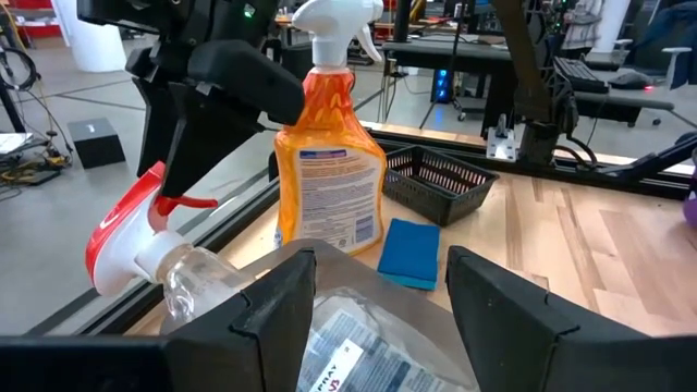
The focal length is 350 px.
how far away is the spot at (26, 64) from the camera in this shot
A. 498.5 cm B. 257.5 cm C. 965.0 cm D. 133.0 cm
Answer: B
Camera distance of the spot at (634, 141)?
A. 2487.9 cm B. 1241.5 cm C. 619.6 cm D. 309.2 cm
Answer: D
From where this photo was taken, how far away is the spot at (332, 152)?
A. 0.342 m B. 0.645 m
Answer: A
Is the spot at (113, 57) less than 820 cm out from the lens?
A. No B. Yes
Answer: B
